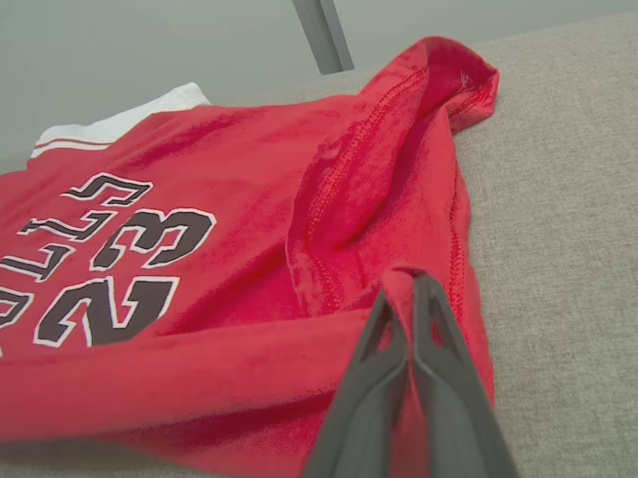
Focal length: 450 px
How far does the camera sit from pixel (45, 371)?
16.9 centimeters

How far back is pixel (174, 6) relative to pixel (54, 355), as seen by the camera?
53.3 centimeters

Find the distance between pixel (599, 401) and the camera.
12.9 centimeters

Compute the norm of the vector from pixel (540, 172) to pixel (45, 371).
22.0 centimeters

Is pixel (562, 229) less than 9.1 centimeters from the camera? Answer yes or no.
no

